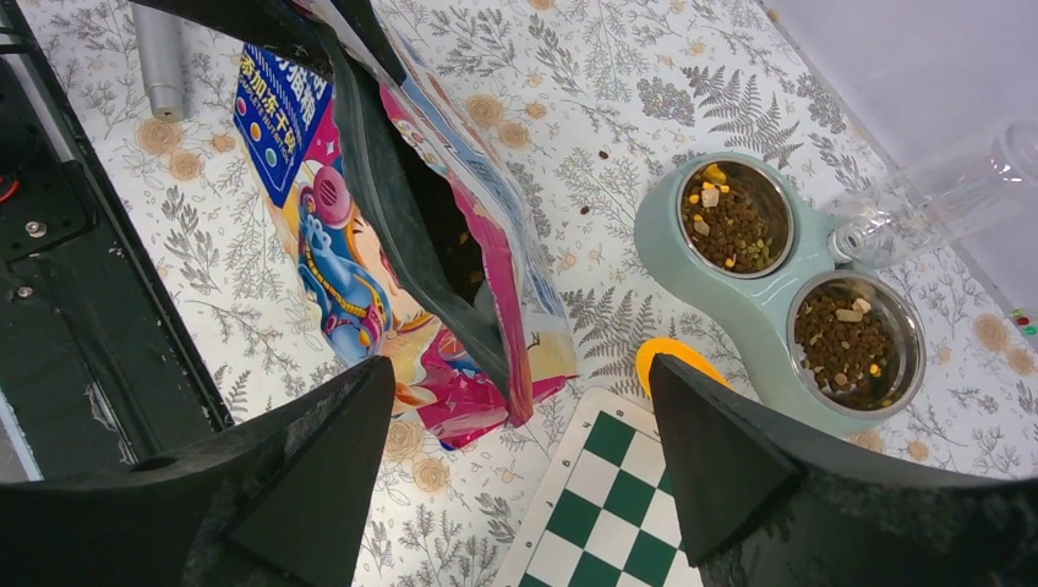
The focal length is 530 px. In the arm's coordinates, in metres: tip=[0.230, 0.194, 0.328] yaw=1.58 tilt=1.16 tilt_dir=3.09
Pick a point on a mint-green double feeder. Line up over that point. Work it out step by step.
Mint-green double feeder: pixel (750, 300)
Where the gripper would land: (479, 422)
Offset right in the picture ≈ 0.236 m
Offset up in the picture ≈ 0.103 m
Picture right, in the arm's axes = (cos(yaw), sin(yaw)) = (cos(1.58), sin(1.58)) = (-0.009, 1.000)
Picture up, in the arm's axes = (-sin(yaw), cos(yaw)) = (-1.000, -0.009)
Move = offset right × picture right + offset up × picture up = 0.236 × (-0.009, 1.000) + 0.103 × (-1.000, -0.009) = (-0.105, 0.235) m
Goal = tip + move = (0.230, 0.194) + (-0.105, 0.235) = (0.125, 0.429) m
Length of the move = √((-0.105)² + 0.235²) = 0.257 m
Already lined up (within 0.02 m)? 0.257 ≥ 0.02, so no
